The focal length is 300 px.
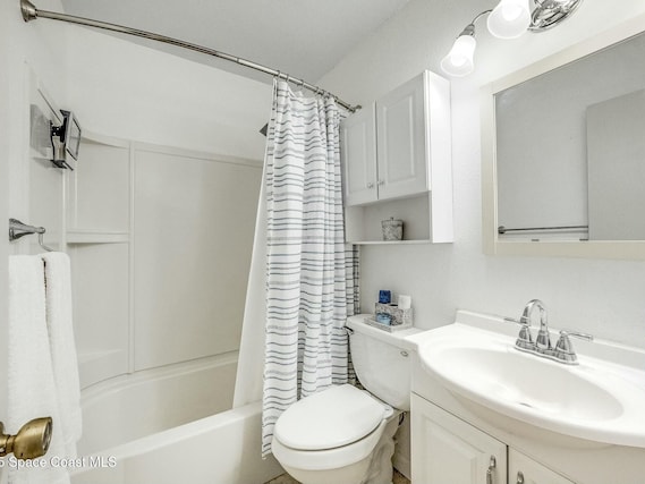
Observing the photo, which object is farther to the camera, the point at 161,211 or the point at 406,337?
the point at 161,211

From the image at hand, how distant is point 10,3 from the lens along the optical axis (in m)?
0.61

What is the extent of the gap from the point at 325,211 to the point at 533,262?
37.2 inches

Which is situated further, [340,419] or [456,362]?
[340,419]

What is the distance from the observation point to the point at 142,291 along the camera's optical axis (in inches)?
73.7

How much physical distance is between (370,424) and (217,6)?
6.98 ft

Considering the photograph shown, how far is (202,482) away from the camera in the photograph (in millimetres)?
1308

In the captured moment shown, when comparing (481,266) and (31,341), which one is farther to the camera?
(481,266)

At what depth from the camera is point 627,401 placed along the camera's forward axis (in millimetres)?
686

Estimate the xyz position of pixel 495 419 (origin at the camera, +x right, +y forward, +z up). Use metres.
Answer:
(0.44, 0.76, -0.45)

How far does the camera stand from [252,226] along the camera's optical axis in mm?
2273

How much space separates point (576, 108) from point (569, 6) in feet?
1.06

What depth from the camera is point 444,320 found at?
1.37 meters

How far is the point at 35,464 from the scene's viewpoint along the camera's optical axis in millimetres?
693

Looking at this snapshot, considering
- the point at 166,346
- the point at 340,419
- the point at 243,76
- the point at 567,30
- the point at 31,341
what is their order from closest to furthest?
1. the point at 31,341
2. the point at 567,30
3. the point at 340,419
4. the point at 166,346
5. the point at 243,76

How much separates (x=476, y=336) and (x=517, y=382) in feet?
0.66

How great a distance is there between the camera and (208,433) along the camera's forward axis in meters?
1.33

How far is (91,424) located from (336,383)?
129 centimetres

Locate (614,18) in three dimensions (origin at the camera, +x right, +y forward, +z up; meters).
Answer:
(0.88, 0.89, 0.67)

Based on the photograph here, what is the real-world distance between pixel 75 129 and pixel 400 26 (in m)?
1.77

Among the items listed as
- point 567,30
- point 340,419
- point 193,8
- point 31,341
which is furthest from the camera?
point 193,8

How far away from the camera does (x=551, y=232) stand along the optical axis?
3.36 feet

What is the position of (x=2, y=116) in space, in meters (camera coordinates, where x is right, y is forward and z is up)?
(-0.50, 0.47, 0.20)
